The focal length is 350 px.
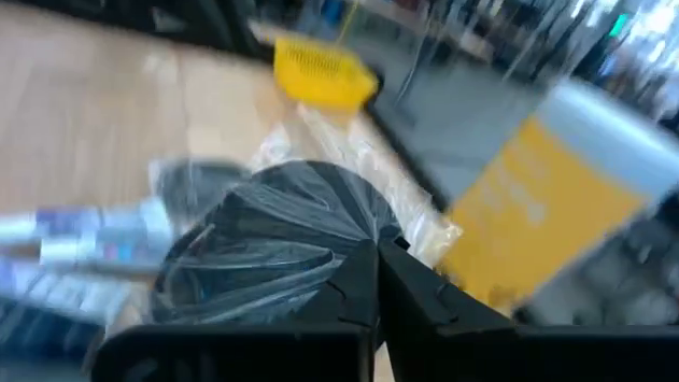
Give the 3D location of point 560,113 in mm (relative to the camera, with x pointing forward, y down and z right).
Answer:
(243, -54, 154)

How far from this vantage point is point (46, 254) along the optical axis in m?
0.207

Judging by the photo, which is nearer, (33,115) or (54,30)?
(33,115)

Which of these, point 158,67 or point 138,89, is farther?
point 158,67

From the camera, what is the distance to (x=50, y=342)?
168 millimetres

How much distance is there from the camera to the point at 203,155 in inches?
14.04

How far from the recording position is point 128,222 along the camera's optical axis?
248mm

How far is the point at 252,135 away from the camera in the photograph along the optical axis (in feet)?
1.382

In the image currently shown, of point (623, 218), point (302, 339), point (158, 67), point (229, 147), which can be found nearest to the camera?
point (302, 339)

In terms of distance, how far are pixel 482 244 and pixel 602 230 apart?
8.2 cm

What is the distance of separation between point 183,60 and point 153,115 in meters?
0.151

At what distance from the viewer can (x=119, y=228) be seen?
0.787 feet

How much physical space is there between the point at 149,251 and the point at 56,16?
383 mm

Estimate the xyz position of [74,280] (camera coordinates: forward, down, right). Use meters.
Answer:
(0.208, 0.054, -0.161)

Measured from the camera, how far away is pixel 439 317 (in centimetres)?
6.0

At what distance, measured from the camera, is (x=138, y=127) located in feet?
1.134

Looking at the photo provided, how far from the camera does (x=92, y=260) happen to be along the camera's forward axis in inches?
8.58

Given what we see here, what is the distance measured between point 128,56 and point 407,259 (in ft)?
1.577

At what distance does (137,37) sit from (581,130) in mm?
532

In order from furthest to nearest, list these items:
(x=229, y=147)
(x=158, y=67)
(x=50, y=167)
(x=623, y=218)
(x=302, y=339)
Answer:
(x=158, y=67), (x=229, y=147), (x=50, y=167), (x=623, y=218), (x=302, y=339)

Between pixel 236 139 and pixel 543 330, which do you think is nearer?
pixel 543 330

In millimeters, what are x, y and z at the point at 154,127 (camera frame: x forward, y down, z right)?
(356, -65, -190)

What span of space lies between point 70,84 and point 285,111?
24.7cm
